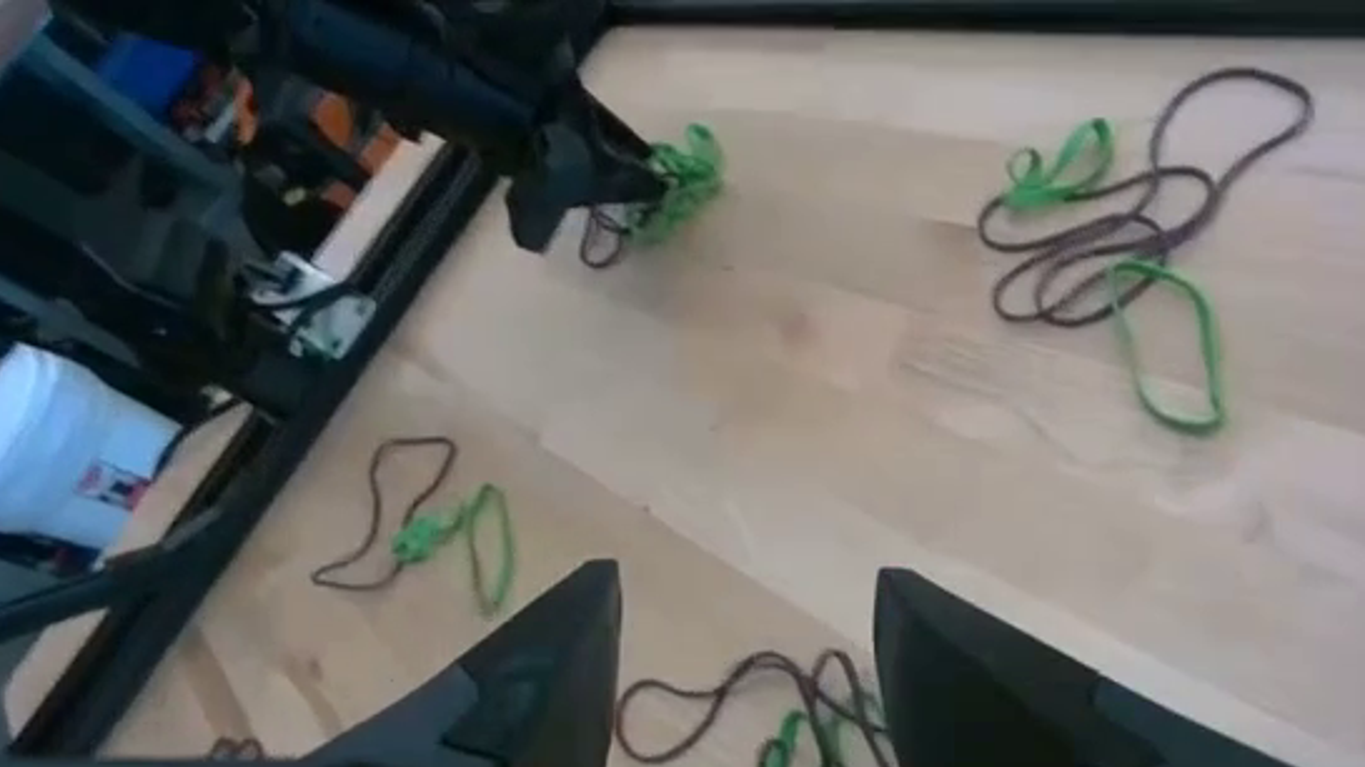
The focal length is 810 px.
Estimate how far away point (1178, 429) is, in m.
0.28
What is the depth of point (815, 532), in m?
0.34
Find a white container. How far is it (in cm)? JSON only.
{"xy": [41, 462], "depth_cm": 187.2}
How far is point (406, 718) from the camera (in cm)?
6.4
